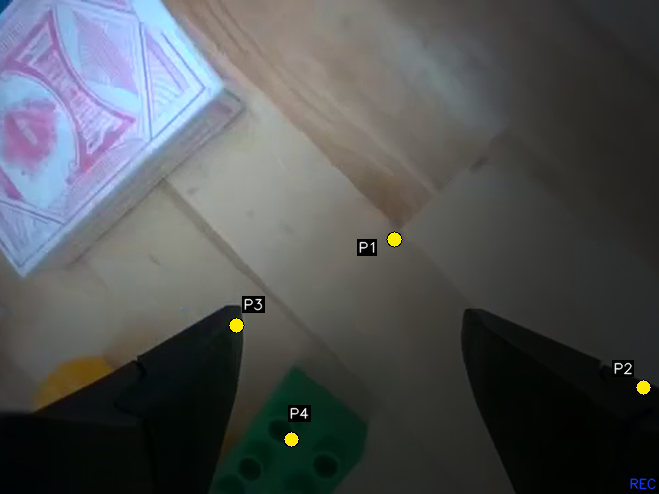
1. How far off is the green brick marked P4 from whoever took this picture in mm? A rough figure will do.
About 131 mm.
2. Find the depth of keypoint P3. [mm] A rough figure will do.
About 99 mm.
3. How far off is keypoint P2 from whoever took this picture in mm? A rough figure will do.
About 69 mm.
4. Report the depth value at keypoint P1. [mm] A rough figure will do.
About 141 mm.
